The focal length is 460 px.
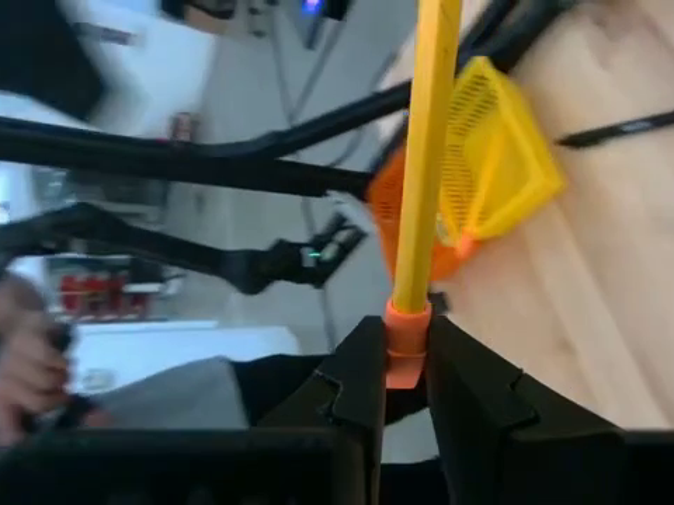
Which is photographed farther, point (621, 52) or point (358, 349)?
point (621, 52)

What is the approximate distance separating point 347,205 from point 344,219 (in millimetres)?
149

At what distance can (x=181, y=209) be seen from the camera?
217.08 inches

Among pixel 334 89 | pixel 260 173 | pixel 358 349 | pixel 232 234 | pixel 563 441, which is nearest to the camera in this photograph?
pixel 563 441

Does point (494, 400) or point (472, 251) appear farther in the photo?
point (472, 251)

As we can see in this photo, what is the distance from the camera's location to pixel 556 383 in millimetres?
396

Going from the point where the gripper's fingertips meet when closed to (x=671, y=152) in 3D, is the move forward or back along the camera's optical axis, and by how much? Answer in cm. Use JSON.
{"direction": "forward", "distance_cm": 20.9}

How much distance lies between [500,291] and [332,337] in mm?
2182

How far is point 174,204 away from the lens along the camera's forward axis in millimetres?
5522

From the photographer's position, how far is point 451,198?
0.47 m

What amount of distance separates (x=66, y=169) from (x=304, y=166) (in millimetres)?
243

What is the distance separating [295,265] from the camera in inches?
30.29

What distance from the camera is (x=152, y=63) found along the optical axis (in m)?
4.93

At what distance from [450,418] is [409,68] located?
0.60 m

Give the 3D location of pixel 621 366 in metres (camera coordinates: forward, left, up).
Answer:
(0.344, -0.225, -0.091)

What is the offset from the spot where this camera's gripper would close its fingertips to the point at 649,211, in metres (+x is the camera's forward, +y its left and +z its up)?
(0.222, -0.221, 0.051)

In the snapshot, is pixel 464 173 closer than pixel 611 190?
No

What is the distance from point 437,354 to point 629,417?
0.34 metres

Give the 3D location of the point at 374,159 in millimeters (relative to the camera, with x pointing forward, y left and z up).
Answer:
(616, -51, 126)

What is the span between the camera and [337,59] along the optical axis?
2607mm

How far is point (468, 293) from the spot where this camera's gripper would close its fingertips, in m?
0.41

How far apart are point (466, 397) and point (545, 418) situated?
0.051 ft

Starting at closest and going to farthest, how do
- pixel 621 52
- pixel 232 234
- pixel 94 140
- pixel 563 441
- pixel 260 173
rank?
1. pixel 563 441
2. pixel 621 52
3. pixel 94 140
4. pixel 260 173
5. pixel 232 234

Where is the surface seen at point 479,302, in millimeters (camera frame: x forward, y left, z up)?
(485, -155, -54)

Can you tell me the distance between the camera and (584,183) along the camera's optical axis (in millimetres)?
379

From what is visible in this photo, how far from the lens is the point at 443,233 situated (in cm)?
52.9

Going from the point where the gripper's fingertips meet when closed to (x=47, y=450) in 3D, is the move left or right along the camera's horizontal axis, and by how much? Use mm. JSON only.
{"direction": "left", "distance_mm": 40}
